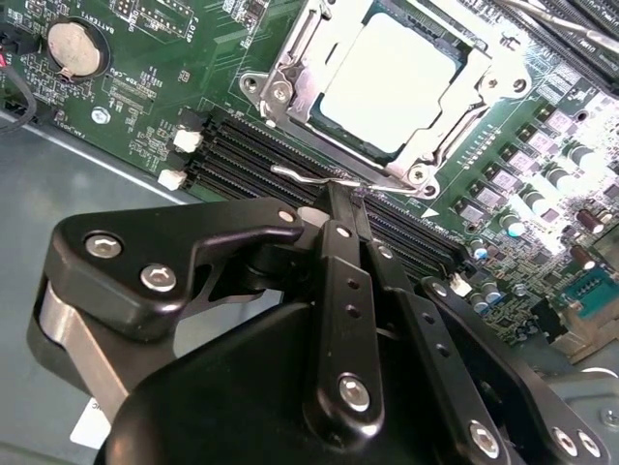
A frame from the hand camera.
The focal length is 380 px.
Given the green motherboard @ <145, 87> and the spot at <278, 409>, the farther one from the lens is the green motherboard @ <145, 87>.
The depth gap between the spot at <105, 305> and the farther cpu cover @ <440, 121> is 8.9 cm.
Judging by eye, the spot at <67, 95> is 16.5 cm from the camera.
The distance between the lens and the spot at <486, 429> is 6.7 cm.
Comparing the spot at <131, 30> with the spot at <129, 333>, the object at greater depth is the spot at <131, 30>.
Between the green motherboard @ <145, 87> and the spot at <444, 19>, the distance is 12.3 cm.
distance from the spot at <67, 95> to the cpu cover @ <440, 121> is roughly 16.1 cm
